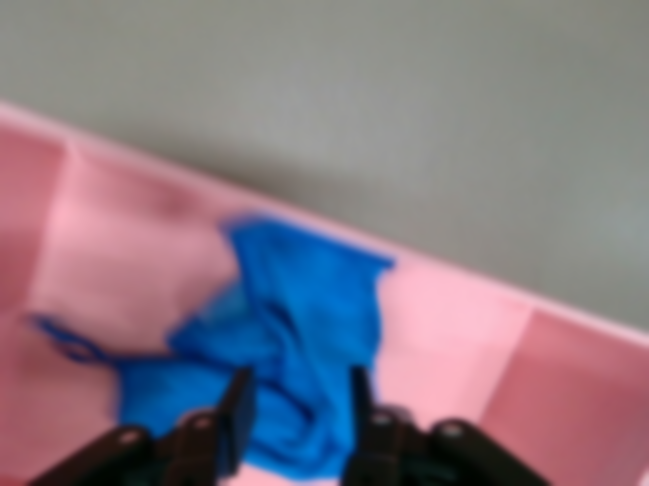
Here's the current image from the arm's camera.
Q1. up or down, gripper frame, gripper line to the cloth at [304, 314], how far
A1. 2.0 centimetres up

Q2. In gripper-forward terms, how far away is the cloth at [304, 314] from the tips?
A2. about 3.7 centimetres

